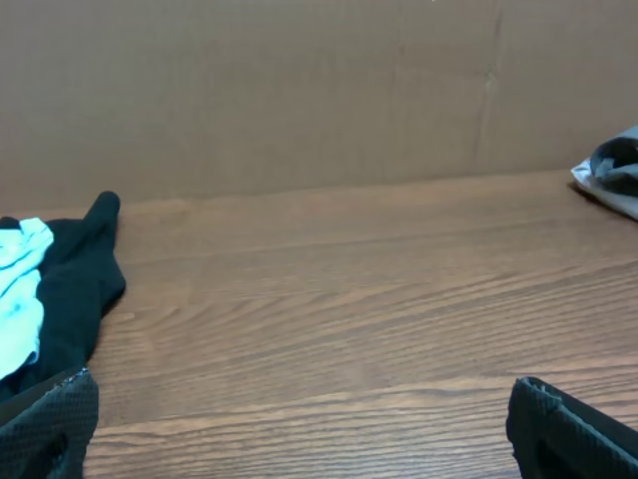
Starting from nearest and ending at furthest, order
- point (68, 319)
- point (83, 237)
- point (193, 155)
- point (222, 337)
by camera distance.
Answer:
1. point (68, 319)
2. point (222, 337)
3. point (83, 237)
4. point (193, 155)

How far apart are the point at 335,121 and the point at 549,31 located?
315 mm

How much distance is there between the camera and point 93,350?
1.131 ft

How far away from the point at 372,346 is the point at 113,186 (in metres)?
0.426

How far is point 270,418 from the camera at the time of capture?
0.290 metres

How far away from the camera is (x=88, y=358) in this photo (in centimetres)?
33.2

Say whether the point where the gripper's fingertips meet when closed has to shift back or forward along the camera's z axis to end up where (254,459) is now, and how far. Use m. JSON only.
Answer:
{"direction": "forward", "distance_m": 0.169}

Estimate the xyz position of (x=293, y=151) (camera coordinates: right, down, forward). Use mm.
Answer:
(-36, -123, 600)

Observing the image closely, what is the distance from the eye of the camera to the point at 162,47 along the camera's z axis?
0.503m

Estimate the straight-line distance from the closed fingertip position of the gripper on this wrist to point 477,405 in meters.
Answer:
0.248

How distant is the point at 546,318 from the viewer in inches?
15.01

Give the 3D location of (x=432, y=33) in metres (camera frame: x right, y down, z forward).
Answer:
(0.146, -0.265, 0.559)

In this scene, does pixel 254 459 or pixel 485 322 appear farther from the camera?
pixel 485 322

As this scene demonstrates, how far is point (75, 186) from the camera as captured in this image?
0.569 m

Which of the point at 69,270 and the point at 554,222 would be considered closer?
the point at 69,270

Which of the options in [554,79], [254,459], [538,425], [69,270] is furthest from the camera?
[554,79]

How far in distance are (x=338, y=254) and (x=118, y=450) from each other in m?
0.278

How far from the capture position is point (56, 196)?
570 mm

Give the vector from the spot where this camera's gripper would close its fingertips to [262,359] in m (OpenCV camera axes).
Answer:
(-0.041, 0.060, 0.242)

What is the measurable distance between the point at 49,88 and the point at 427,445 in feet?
1.801

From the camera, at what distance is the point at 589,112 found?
26.26 inches

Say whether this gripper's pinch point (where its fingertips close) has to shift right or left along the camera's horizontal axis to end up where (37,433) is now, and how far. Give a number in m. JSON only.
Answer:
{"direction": "left", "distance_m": 0.046}

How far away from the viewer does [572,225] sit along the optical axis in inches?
20.84

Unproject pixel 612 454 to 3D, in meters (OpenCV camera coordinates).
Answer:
(0.045, 0.033, 0.066)

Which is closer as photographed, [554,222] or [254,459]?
[254,459]

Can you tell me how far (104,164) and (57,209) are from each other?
0.094m

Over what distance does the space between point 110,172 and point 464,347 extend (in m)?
0.485
